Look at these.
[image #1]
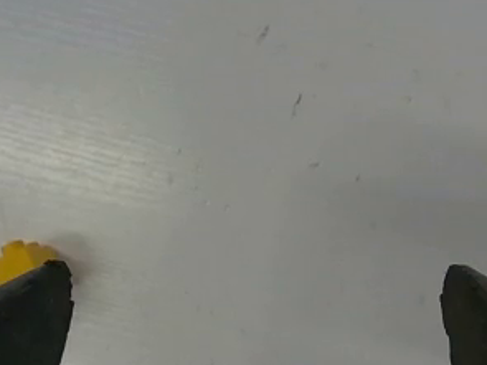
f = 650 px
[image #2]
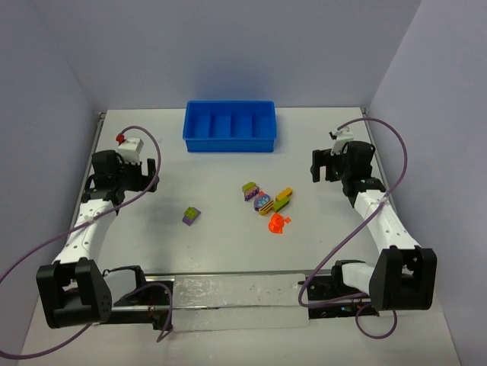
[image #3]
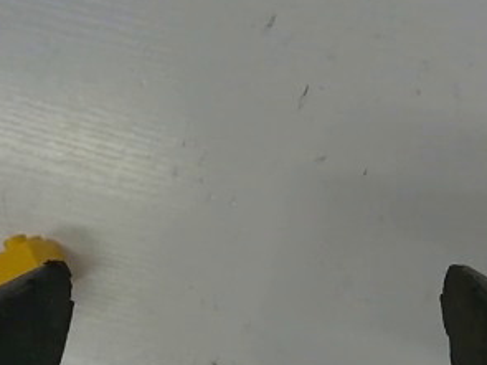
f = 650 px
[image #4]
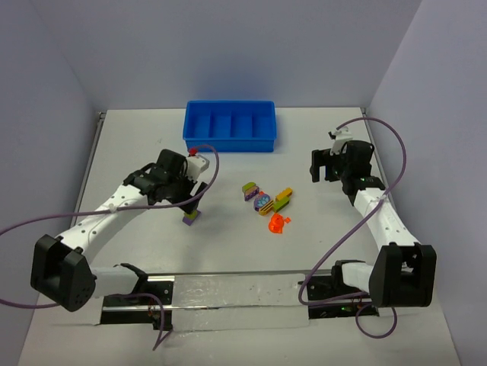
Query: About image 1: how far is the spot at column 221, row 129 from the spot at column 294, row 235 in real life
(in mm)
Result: 58 millimetres
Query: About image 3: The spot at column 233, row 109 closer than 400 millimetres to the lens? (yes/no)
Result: yes
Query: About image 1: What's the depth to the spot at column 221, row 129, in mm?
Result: 295 millimetres
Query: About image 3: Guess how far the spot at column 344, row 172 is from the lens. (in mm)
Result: 283 millimetres
